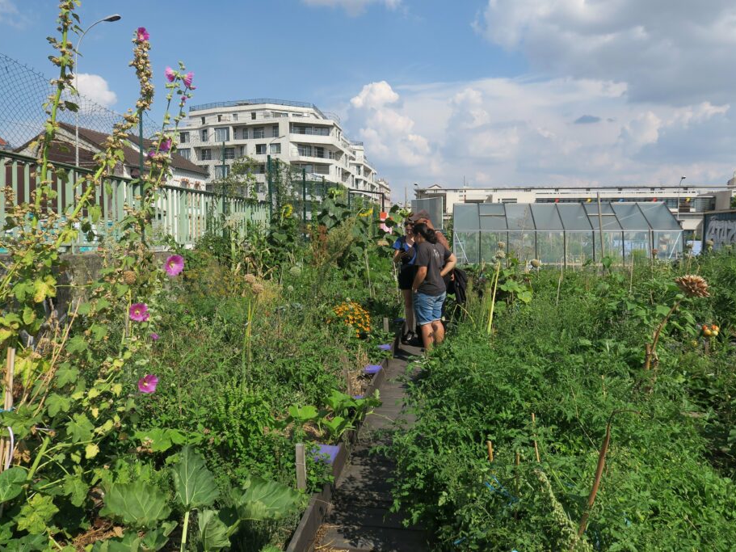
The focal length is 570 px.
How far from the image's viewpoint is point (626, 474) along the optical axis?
2.43m

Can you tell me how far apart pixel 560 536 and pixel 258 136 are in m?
80.3

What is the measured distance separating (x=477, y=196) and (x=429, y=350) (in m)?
68.8

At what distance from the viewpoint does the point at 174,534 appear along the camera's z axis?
9.25 feet

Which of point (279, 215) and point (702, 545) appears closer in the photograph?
point (702, 545)

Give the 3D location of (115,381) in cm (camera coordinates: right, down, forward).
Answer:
(-143, 60, 320)

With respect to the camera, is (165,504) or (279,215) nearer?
(165,504)

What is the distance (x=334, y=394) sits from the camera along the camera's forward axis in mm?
4140

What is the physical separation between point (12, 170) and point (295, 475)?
182 inches

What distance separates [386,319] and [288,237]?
3.76 metres

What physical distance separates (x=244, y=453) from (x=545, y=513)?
1740 millimetres

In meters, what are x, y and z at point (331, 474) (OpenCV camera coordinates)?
(-0.22, 1.18, 3.40)

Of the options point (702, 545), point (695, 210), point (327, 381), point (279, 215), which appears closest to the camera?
point (702, 545)

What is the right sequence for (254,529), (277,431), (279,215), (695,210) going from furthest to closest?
(695,210) > (279,215) > (277,431) > (254,529)

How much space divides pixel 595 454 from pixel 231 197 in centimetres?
1008

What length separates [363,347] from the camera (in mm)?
6317

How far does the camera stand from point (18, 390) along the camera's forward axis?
2858 millimetres

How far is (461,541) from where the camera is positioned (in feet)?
8.50

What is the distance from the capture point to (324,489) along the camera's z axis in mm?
3240

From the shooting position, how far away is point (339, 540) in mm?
3025

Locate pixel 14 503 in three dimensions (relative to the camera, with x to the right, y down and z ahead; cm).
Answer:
(-152, 98, 241)

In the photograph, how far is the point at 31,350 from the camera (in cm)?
261

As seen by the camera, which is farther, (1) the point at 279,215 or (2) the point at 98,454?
(1) the point at 279,215
